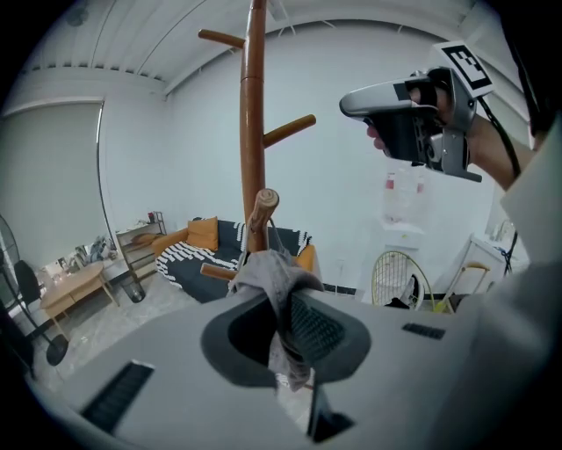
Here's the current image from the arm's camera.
(1) Let me know the depth of the spot at pixel 311,175. (Unit: metres)
Solution: 1.01 m
(2) Does the camera see the spot at pixel 371,191 at a greater distance than the spot at pixel 287,246?
Solution: no
(3) Depth check: which is nearer the camera, the spot at pixel 190,178 or the spot at pixel 198,139?
Solution: the spot at pixel 198,139
